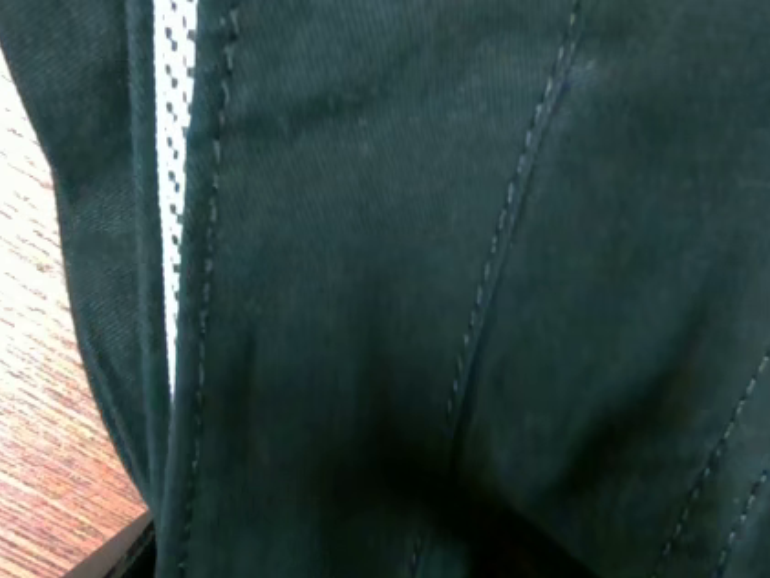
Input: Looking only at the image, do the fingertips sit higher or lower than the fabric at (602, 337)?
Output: The fingertips are lower in the image.
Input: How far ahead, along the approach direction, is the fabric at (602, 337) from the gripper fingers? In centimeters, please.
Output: 1.9 centimeters.
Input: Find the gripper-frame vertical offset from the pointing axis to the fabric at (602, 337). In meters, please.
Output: The gripper should go 0.027 meters up.
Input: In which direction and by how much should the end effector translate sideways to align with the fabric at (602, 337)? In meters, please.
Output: For the fabric at (602, 337): 0.046 meters right.
